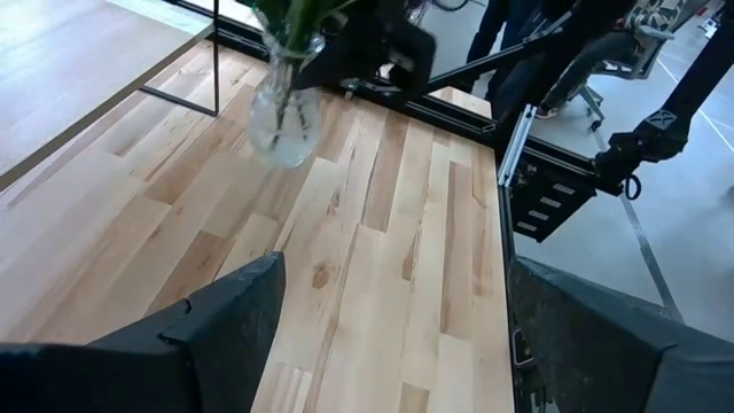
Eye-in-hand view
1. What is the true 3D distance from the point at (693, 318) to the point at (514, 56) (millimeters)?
2170 mm
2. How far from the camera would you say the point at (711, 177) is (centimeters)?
319.2 cm
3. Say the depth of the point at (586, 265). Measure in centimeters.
198.0 cm
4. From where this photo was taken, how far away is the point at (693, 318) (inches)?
77.2 in
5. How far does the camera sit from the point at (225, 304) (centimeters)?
7.2 cm
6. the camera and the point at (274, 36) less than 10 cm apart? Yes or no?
No
